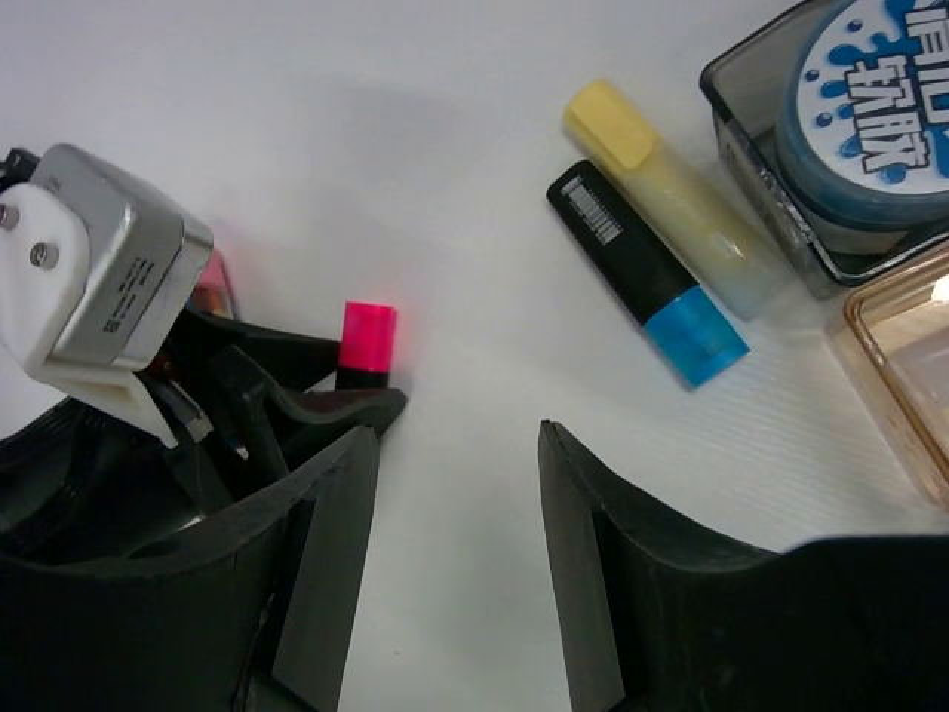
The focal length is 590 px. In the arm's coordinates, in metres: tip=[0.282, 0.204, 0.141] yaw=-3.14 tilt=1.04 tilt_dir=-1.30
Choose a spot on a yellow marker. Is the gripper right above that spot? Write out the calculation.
Yellow marker: at (700, 226)
Where the gripper would land: (574, 430)
Gap right in the image: about 0.055 m
Gap up in the image: about 0.078 m
Image right, in the arm's axes = (cos(yaw), sin(yaw)) = (cos(-3.14), sin(-3.14)) = (-1.000, -0.002)
Image up, in the arm's axes = (-sin(yaw), cos(yaw)) = (0.002, -1.000)
Move = gap right * image right + gap up * image up = 0.055 * (-1.000, -0.002) + 0.078 * (0.002, -1.000) = (-0.055, -0.078) m
Target = tip + move = (0.282, 0.204) + (-0.055, -0.078) = (0.227, 0.126) m
Distance to move = sqrt((-0.055)^2 + (-0.078)^2) = 0.095 m
Lined up (within 0.02 m)? 0.095 >= 0.02, so no
